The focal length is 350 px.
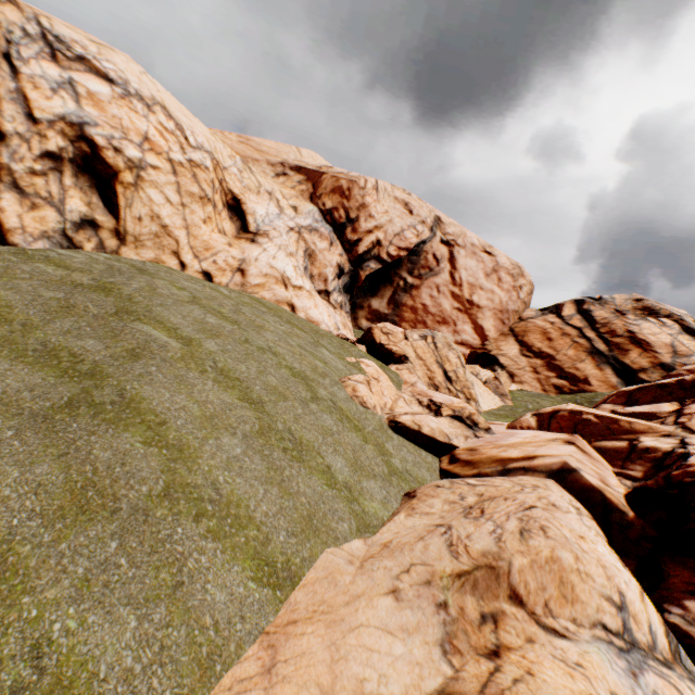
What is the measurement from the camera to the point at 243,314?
16.1m

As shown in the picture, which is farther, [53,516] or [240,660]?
[53,516]

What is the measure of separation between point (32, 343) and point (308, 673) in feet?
32.8

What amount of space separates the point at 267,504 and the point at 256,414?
2.90m

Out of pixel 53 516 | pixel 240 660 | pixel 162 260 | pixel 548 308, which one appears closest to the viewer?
pixel 240 660

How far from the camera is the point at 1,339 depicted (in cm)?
893

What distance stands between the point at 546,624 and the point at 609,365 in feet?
107

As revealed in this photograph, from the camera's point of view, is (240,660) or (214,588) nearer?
(240,660)

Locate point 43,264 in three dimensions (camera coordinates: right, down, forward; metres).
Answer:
(-11.73, -3.21, 13.43)

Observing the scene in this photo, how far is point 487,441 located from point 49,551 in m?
13.9

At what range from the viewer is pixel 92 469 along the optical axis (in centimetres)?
637

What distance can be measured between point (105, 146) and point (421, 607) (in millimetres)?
22004

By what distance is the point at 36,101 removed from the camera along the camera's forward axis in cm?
1481

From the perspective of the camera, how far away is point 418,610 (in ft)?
18.8

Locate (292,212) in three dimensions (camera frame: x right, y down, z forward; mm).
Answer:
(-4727, -11654, 29953)

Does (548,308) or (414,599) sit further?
(548,308)

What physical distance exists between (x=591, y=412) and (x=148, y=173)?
24.8 meters

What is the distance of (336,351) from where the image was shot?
19.5m

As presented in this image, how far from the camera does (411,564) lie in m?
6.61

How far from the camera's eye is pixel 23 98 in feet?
47.8

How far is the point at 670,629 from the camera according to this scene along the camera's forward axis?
21.8ft

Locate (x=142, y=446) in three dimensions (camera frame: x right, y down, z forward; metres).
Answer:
(-4.20, 2.04, 7.12)

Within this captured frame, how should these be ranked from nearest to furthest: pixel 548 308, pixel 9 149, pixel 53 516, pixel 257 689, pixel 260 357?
pixel 257 689
pixel 53 516
pixel 260 357
pixel 9 149
pixel 548 308
